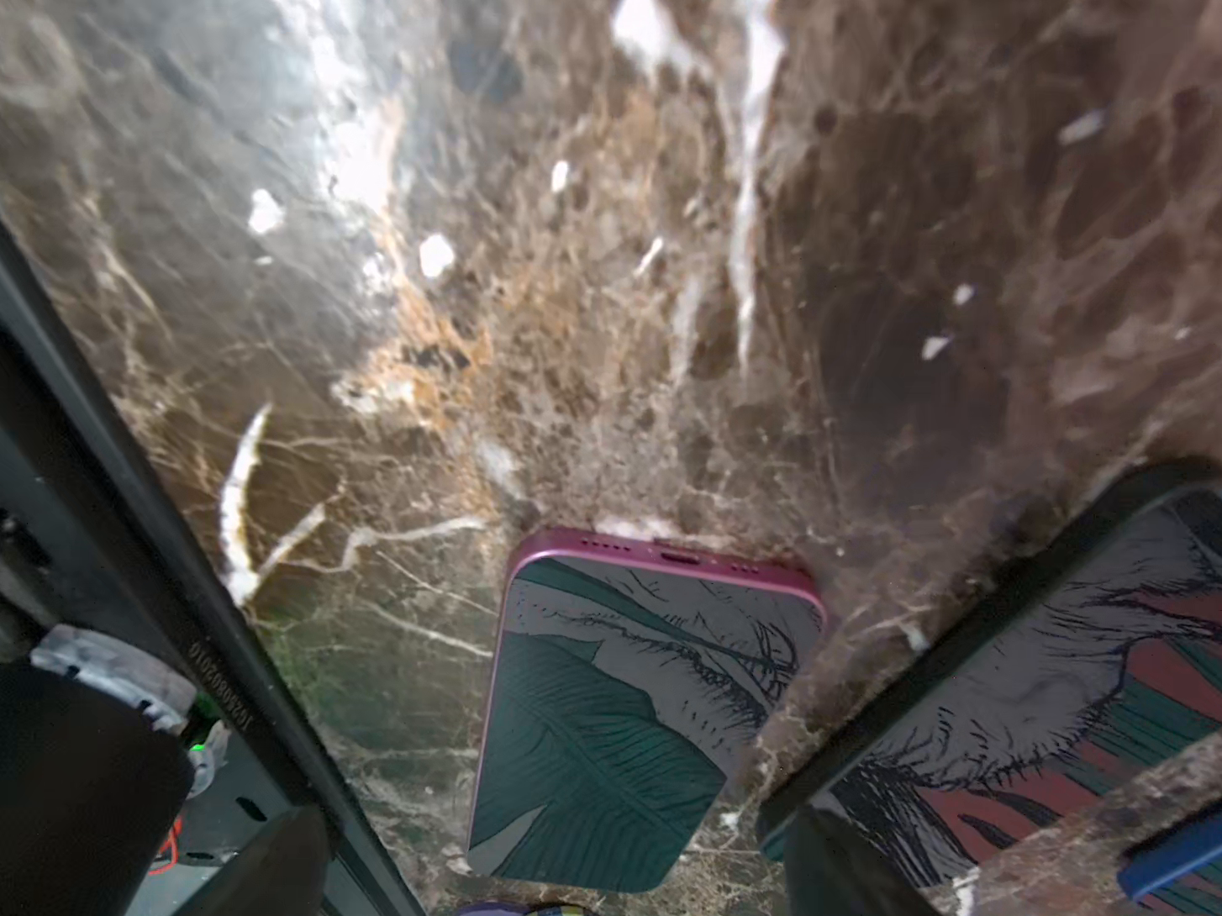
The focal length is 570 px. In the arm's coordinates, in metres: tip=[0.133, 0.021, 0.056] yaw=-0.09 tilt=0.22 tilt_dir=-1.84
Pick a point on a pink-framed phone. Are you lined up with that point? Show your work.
Pink-framed phone: at (765, 582)
Going straight down, the gripper lands at: (559, 622)
Offset right in the image ~ 0.043 m
Offset up in the image ~ 0.014 m
Image right, in the arm's axes = (cos(yaw), sin(yaw)) = (cos(-0.09), sin(-0.09)) = (0.996, -0.090)
Image up, in the arm's axes = (-sin(yaw), cos(yaw)) = (0.090, 0.996)
Move = offset right * image right + offset up * image up = 0.043 * (0.996, -0.090) + 0.014 * (0.090, 0.996) = (0.044, 0.010) m
Goal = tip + move = (0.133, 0.021) + (0.044, 0.010) = (0.177, 0.031) m
Distance to move = sqrt(0.044**2 + 0.010**2) = 0.045 m
Lined up (within 0.02 m)? 0.045 >= 0.02, so no
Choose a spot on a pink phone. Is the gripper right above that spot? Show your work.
Pink phone: at (658, 642)
Going straight down, the gripper lands at: (559, 622)
Offset right in the image ~ 0.023 m
Offset up in the image ~ -0.006 m
Image right, in the arm's axes = (cos(yaw), sin(yaw)) = (cos(-0.09), sin(-0.09)) = (0.996, -0.090)
Image up, in the arm's axes = (-sin(yaw), cos(yaw)) = (0.090, 0.996)
Move = offset right * image right + offset up * image up = 0.023 * (0.996, -0.090) + (-0.006) * (0.090, 0.996) = (0.022, -0.008) m
Goal = tip + move = (0.133, 0.021) + (0.022, -0.008) = (0.155, 0.013) m
Distance to move = sqrt(0.022**2 + (-0.008)**2) = 0.023 m
Lined up (within 0.02 m)? 0.023 >= 0.02, so no
